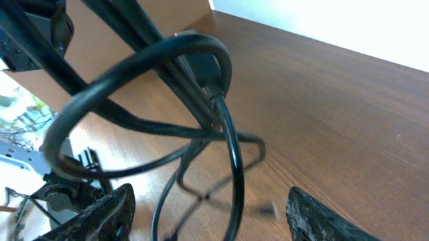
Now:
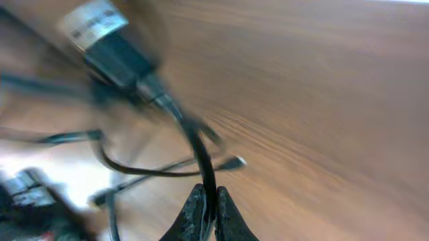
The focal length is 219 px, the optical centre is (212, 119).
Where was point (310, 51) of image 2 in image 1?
[389, 124]
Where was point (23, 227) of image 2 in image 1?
[76, 200]
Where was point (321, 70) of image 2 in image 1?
[399, 148]
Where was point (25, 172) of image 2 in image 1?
[88, 151]
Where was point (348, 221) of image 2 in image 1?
out of view
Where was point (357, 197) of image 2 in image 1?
out of view
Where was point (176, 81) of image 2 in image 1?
[240, 113]
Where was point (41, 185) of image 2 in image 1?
[97, 167]
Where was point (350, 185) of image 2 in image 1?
out of view
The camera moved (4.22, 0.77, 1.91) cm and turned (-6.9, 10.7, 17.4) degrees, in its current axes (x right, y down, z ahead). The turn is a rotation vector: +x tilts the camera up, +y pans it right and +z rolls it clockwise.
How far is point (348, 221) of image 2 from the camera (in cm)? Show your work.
In image 1: out of view, so can't triangulate
Depth ≈ 32.0 cm
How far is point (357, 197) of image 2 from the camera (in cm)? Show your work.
In image 1: out of view, so can't triangulate
Depth ≈ 33.0 cm
